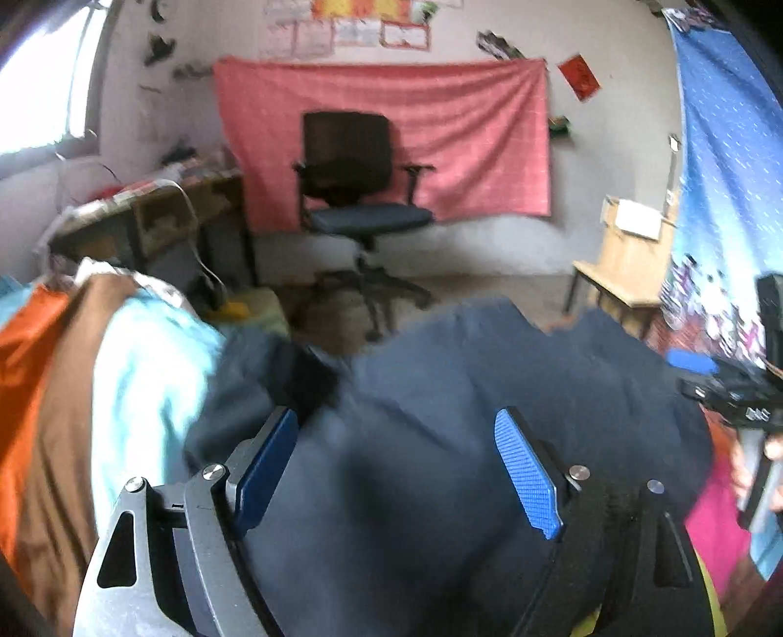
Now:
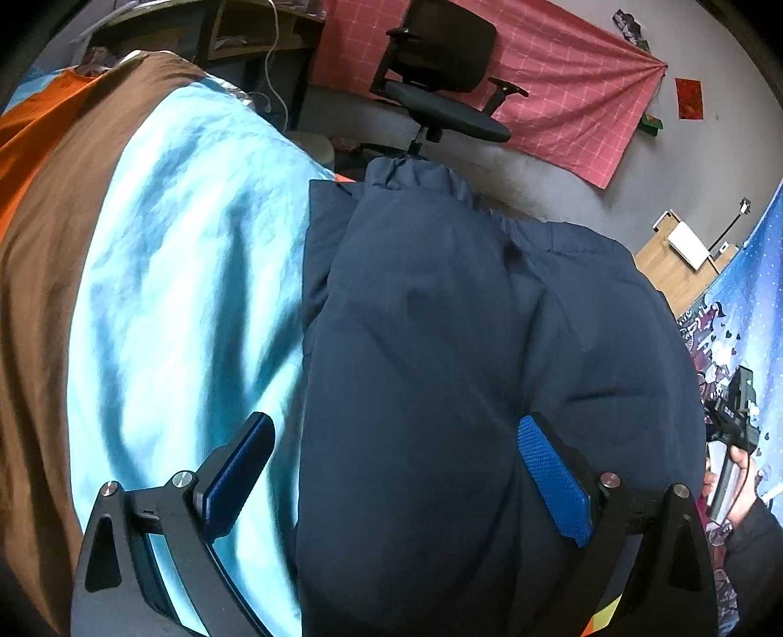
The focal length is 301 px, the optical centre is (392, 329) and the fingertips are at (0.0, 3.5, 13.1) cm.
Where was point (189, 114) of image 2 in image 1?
[126, 338]
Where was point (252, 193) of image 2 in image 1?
[172, 395]
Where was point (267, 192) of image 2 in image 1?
[181, 392]
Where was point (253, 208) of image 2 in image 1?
[175, 406]
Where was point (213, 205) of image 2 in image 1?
[152, 407]
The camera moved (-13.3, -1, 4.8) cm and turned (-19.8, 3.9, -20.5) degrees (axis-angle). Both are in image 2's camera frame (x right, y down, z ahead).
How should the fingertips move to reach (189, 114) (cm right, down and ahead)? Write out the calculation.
Match in image 1: (126, 338)
Lens distortion: too large to triangulate
Depth by eye ≈ 14.4 cm
Right of the camera ≈ -15.6 cm
Down from the camera ≈ -16.4 cm
From the fingertips = (right, down, depth) - fingertips = (-15.6, -16.4, 14.4) - (0.0, 3.5, 13.1) = (-15.6, -19.9, 1.3) cm
Between the fingers? no
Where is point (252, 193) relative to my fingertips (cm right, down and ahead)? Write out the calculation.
Match in image 1: (172, 395)
Lens distortion: too large to triangulate
Depth by eye ≈ 15.6 cm
Right of the camera ≈ -8.6 cm
Down from the camera ≈ -8.3 cm
From the fingertips = (right, down, depth) - fingertips = (-8.6, -8.3, 15.6) - (0.0, 3.5, 13.1) = (-8.6, -11.8, 2.5) cm
Between the fingers? no
